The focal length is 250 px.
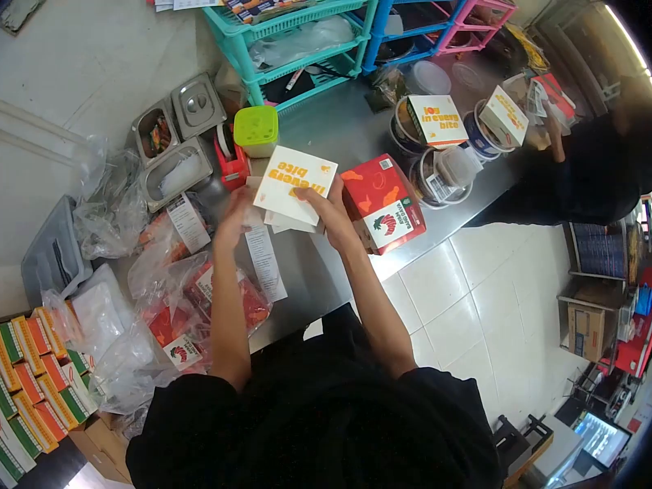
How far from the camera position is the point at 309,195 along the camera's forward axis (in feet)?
1.261

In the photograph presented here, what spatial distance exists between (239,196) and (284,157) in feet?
0.492

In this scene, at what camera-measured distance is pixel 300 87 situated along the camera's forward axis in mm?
579

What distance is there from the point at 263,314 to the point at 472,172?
531 millimetres

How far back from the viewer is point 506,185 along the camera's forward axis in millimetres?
609

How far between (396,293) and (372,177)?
1.057 meters

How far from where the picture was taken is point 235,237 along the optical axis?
435 millimetres

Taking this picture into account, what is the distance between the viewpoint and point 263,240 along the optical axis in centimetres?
56.9

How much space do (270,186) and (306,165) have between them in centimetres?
6.9

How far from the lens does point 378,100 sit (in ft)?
1.973

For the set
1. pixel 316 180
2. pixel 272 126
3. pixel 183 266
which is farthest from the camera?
pixel 272 126

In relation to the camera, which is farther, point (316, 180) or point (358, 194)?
point (358, 194)

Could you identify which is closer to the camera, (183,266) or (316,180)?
(316,180)

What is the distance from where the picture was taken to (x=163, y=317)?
42.7 cm

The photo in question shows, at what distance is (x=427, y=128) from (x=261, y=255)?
453 millimetres

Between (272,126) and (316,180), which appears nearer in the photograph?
(316,180)

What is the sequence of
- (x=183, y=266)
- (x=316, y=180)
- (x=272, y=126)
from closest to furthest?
(x=316, y=180) → (x=183, y=266) → (x=272, y=126)

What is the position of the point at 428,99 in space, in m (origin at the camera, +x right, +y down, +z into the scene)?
(0.215, -0.294, 0.420)

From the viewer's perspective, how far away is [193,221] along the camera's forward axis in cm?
48.3

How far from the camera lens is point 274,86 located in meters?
0.560

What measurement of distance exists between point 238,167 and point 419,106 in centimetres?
40.7

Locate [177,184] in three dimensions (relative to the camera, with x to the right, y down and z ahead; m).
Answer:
(-0.358, -0.148, 0.520)

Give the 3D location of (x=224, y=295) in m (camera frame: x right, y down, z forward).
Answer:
(-0.166, 0.085, 0.383)
